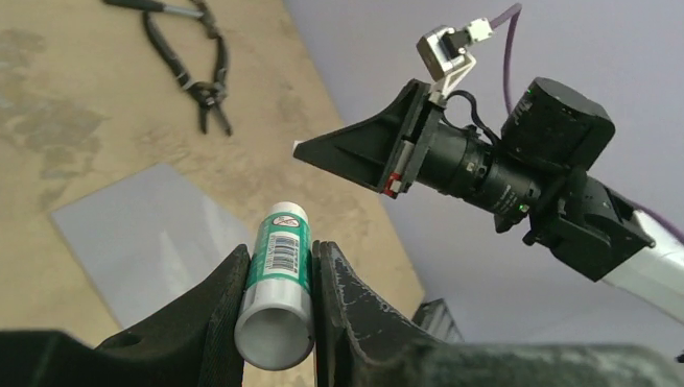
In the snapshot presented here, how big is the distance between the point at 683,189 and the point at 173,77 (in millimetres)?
730

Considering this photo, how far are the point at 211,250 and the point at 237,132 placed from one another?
0.181 m

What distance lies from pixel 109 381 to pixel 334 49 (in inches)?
34.17

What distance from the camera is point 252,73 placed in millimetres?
657

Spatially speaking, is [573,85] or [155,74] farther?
[573,85]

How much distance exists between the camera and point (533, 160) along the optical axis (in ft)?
1.222

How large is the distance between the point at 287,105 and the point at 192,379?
26.39 inches

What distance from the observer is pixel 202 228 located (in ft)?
1.516

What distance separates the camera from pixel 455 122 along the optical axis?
787 mm

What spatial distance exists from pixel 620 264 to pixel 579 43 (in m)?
0.437

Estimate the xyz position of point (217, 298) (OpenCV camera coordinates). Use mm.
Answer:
(-27, 23, 97)

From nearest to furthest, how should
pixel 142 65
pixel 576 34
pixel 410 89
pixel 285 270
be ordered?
pixel 285 270 < pixel 410 89 < pixel 142 65 < pixel 576 34

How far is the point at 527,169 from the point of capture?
388mm

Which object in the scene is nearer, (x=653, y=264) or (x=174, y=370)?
(x=174, y=370)

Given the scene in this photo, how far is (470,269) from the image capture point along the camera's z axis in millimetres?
857

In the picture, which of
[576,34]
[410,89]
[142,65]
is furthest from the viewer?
[576,34]

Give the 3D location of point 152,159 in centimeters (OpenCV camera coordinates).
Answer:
(-19.6, -3.6, 45.0)

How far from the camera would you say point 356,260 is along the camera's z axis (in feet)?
2.321

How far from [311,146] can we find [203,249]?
168mm

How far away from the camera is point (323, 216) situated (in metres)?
0.676

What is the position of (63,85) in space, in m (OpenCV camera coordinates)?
(-0.258, -0.100, 0.393)

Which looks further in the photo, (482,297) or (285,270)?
(482,297)

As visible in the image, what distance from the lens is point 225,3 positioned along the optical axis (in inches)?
26.20
